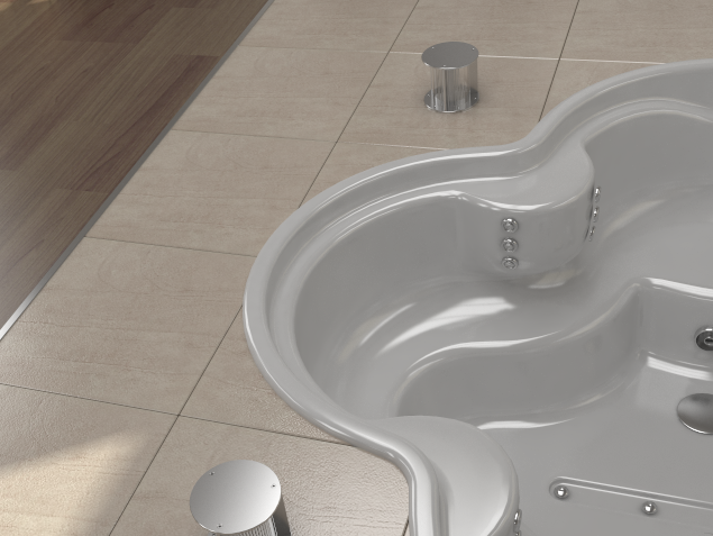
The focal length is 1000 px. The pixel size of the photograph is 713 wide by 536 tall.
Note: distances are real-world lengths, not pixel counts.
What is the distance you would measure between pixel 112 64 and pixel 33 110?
32 cm

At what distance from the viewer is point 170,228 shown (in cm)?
241

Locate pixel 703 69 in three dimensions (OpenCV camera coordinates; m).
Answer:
(0.92, -0.52, 2.72)

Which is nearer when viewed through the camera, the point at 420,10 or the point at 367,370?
the point at 367,370

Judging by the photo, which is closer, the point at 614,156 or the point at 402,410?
the point at 402,410

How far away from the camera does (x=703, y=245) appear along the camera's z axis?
2783 millimetres

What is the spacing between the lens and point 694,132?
2.78 metres

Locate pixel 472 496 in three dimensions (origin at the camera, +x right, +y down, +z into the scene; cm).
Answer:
(21, 40, 176)

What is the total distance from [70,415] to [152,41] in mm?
1663

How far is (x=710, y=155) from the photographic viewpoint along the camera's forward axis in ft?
9.25

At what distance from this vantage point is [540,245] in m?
2.48

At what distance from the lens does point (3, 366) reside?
2076 millimetres

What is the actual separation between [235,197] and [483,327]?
72cm

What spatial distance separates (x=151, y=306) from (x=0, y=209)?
2.11 feet

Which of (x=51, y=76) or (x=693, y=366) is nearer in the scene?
(x=693, y=366)

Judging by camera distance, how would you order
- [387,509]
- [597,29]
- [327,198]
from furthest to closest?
[597,29], [327,198], [387,509]

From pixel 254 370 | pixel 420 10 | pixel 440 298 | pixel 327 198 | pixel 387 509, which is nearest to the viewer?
pixel 387 509

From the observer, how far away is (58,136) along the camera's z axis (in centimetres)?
282

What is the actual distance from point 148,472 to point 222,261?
625 mm

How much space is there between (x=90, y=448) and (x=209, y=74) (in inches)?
58.1

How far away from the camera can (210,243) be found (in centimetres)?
235

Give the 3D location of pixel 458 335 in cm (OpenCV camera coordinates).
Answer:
(26, 18, 259)

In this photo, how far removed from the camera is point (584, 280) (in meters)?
2.70
